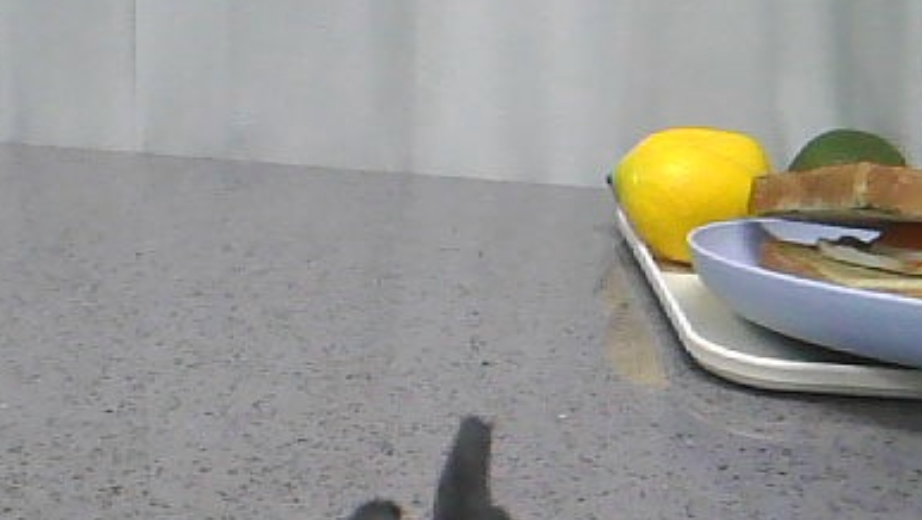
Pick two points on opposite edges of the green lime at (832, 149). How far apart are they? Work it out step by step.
Actual span: about 5.2 cm
Endpoints: (798, 151), (893, 146)
Span in the image = sqrt((893 - 798)^2 + (151 - 146)^2) = 95 px
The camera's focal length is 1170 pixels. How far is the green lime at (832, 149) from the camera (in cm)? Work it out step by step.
Distance from the camera = focal length * actual span / span in the image = 1170 * 5.2 / 95 = 64.0 cm
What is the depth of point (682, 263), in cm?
59.6
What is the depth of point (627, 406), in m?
0.429
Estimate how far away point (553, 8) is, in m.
0.758
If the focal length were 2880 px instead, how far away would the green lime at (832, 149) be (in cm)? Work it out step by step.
Distance from the camera = focal length * actual span / span in the image = 2880 * 5.2 / 95 = 157.6 cm
